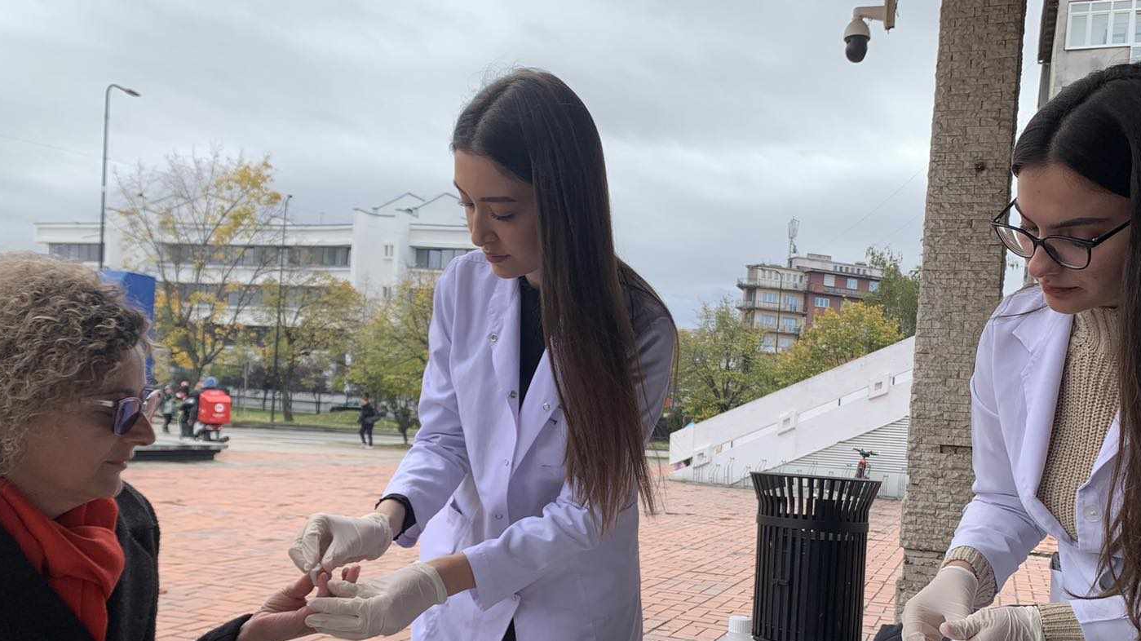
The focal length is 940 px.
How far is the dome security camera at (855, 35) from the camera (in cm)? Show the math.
Endpoints: (857, 13), (857, 63)
True size: about 34.6 cm
Size in the image = 63 - 13 = 50 px
Depth = focal length * true size / size in the image = 940 * 34.6 / 50 = 650.5 cm
